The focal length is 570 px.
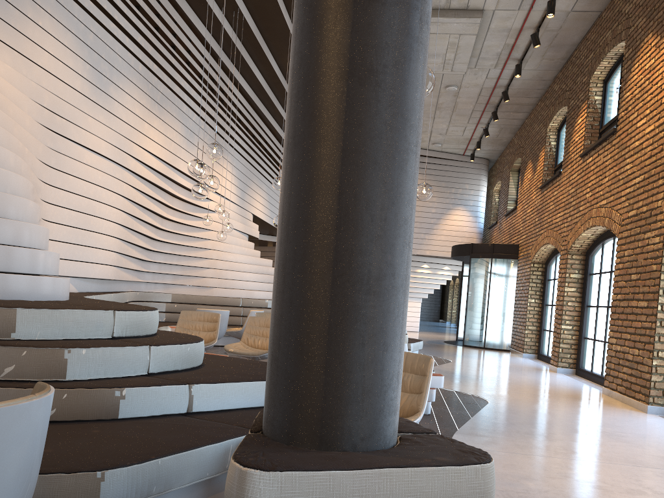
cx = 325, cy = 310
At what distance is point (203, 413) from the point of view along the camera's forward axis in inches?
128

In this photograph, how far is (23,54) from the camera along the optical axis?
5.20 meters

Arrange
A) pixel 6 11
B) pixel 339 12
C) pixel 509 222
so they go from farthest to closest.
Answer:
pixel 509 222
pixel 6 11
pixel 339 12

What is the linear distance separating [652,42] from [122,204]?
718cm

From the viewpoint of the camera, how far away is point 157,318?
3.86 meters

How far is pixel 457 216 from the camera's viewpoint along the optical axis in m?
19.3

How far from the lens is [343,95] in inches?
55.0

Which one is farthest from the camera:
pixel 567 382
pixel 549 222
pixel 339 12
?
pixel 549 222

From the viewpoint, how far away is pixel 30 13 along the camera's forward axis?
5.25 m

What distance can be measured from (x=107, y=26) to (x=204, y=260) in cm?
489

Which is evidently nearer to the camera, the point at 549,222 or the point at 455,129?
the point at 549,222

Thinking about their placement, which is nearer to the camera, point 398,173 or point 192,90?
point 398,173

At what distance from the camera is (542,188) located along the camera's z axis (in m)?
12.7

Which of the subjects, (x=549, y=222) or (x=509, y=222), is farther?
(x=509, y=222)

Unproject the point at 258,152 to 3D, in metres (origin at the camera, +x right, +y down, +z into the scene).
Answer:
(-1.59, -3.77, 13.58)

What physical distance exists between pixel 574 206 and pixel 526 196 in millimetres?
4271

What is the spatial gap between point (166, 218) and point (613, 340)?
7.08m

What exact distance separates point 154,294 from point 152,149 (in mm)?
3153

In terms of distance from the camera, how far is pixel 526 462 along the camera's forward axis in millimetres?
4136

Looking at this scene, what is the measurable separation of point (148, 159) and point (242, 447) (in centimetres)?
733

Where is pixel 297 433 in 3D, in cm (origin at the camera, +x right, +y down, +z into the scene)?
(-7, 31, 144)

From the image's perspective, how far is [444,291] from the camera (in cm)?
3694

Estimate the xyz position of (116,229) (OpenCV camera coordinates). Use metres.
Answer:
(-2.66, -1.03, 7.27)
